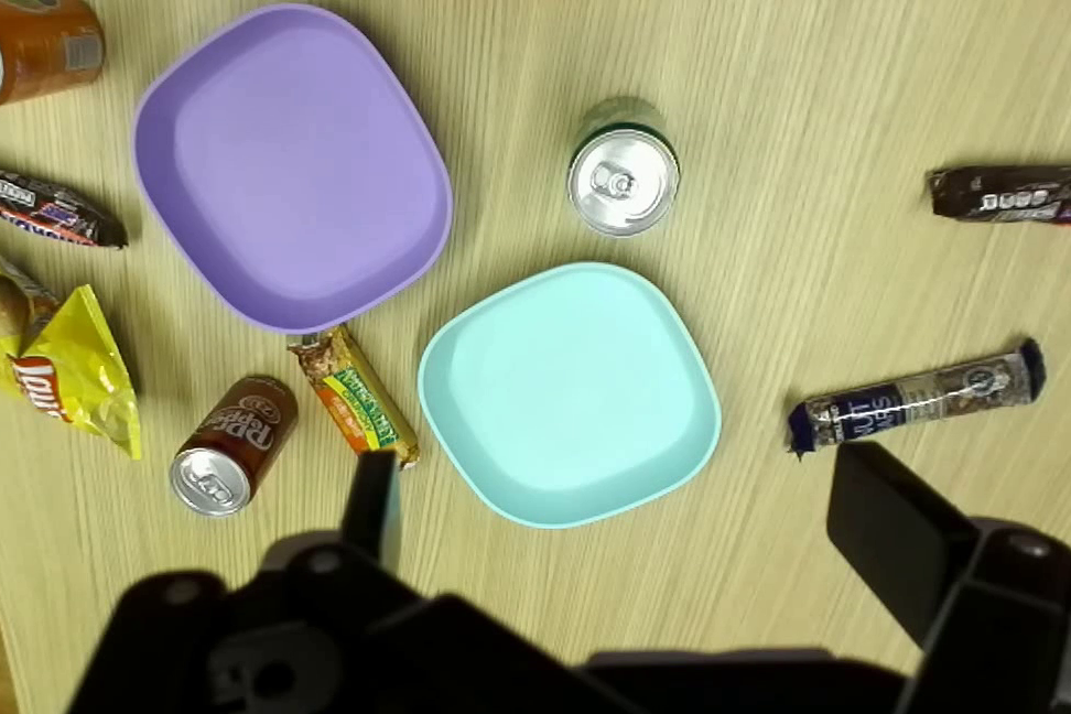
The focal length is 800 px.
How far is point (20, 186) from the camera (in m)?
0.53
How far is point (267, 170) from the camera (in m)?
0.53
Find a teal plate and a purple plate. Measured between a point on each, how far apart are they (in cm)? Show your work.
Teal plate: pixel (568, 398), depth ≈ 57.4 cm
Purple plate: pixel (293, 174), depth ≈ 52.5 cm
Difference across the image ≈ 23.6 cm
Depth difference = 57.4 − 52.5 = 4.9 cm
Straight-line distance = √(difference across the image² + depth difference²) = √(23.6² + 4.9²) = 24.1 cm
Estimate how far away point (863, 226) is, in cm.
49.7
